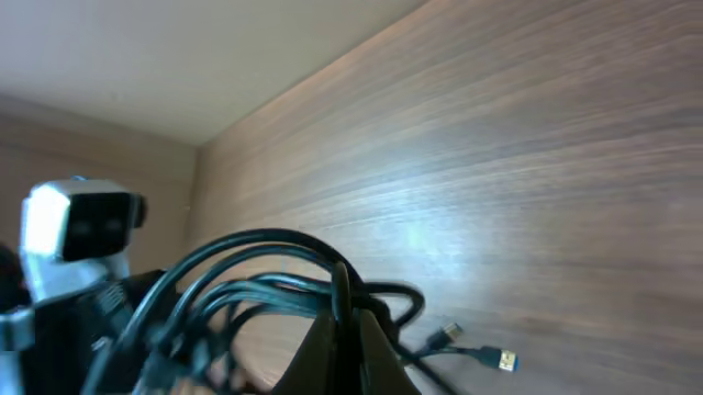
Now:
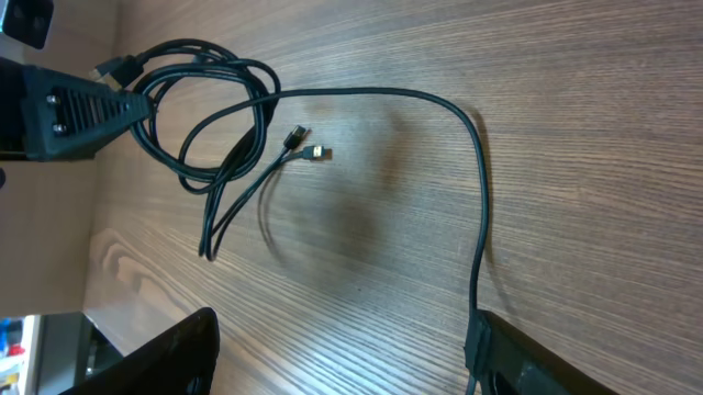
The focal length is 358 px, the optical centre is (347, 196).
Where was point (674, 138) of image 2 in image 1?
out of view
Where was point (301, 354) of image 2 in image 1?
out of view
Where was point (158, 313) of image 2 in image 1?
out of view
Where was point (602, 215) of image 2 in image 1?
out of view
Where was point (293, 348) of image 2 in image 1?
out of view
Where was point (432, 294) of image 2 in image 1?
out of view
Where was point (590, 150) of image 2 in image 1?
out of view
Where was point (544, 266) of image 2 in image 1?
out of view
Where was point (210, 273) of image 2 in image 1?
out of view
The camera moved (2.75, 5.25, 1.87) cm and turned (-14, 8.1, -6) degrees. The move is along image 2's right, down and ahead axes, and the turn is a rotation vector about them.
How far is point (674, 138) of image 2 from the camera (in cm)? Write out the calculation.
Same point in image 1: out of view, so can't triangulate
Depth by eye ≈ 21.6 cm
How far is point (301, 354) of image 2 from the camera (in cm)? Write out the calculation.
Same point in image 1: out of view, so can't triangulate
Depth by eye ≈ 40.2 cm
